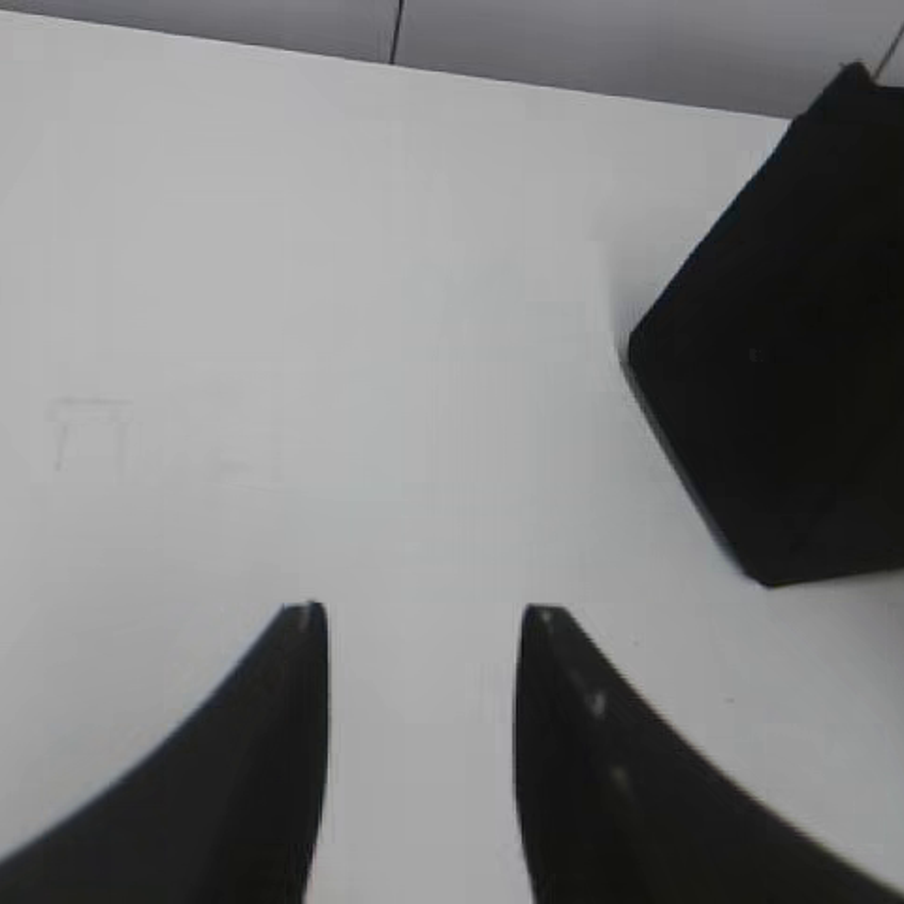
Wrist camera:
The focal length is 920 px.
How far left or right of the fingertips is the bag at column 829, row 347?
It's 14.9 centimetres right.
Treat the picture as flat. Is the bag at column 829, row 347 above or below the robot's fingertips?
The bag at column 829, row 347 appears above the robot's fingertips in the picture.
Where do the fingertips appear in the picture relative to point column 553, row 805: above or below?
The fingertips appear above point column 553, row 805 in the picture.
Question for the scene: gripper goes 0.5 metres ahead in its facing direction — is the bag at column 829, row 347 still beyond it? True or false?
False.
